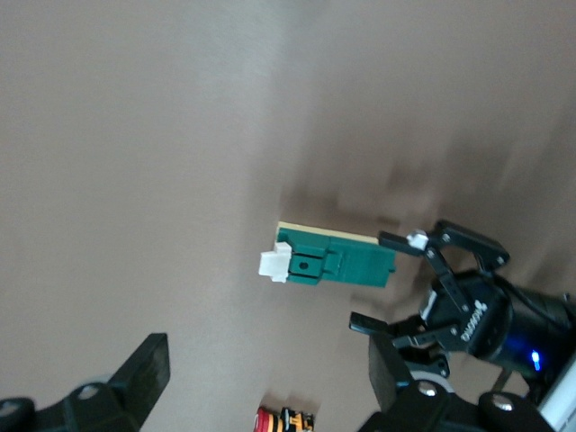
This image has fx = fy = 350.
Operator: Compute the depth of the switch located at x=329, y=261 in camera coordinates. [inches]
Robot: 13.6 in.
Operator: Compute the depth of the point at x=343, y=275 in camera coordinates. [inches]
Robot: 13.8 in.
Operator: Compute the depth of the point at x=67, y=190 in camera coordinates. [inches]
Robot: 14.0 in.
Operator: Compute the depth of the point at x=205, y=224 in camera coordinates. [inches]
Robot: 14.5 in.
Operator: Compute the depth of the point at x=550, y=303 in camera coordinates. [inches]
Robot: 11.1 in.
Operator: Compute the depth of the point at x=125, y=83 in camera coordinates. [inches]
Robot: 12.6 in.
